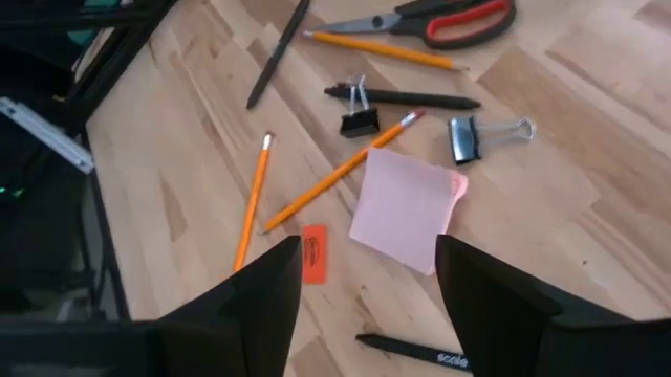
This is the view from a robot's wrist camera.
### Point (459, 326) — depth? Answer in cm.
about 8.9 cm

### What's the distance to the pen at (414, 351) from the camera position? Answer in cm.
about 23.6 cm

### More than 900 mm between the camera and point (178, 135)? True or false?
false

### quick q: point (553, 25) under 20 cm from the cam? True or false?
false

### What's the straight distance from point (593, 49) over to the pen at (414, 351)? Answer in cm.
about 23.6 cm

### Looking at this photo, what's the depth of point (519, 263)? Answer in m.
about 0.219 m

